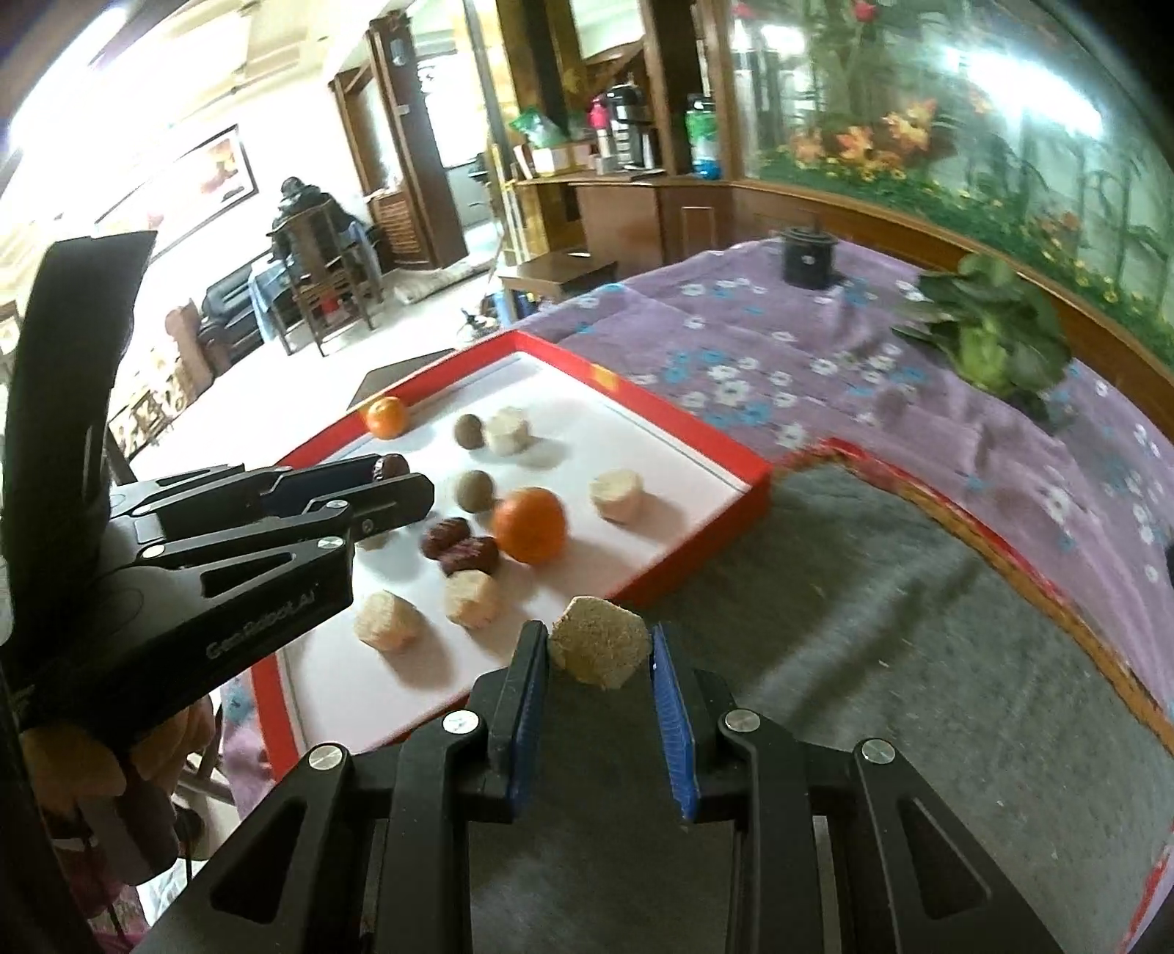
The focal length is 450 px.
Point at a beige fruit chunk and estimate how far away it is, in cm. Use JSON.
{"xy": [601, 643], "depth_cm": 11.6}
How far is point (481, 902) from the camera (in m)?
0.123
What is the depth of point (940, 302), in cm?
26.8
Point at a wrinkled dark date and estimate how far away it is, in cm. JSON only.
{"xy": [450, 531], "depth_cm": 22.2}
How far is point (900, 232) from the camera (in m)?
0.806
